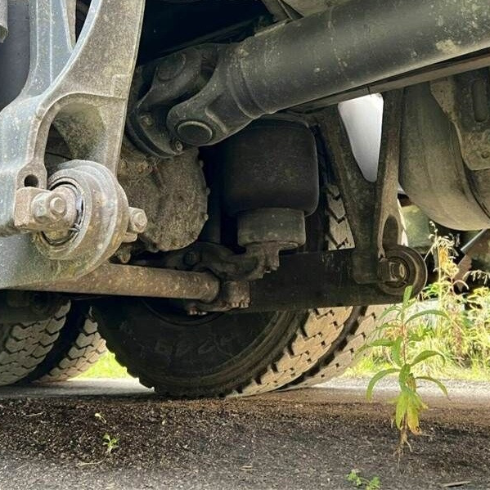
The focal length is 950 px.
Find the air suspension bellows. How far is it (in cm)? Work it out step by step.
Pixel: (270, 182)
Opposite edges: (268, 249), (270, 118)
Size in pixels = √((270 - 268)² + (249 - 118)²) = 131 px
Real size ≈ 34.2 cm
Distance from the camera = focal length × real size / size in pixels = 950 × 34.2 / 131 = 248.0 cm
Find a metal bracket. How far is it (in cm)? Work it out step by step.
Pixel: (374, 204)
Opposite edges: (335, 108), (394, 294)
Size in pixels = √((394 - 335)² + (294 - 108)²) = 195 px
Real size ≈ 49.8 cm
Distance from the camera = focal length × real size / size in pixels = 950 × 49.8 / 195 = 242.6 cm
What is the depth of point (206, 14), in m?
2.23
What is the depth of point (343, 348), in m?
3.11
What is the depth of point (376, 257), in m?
2.40
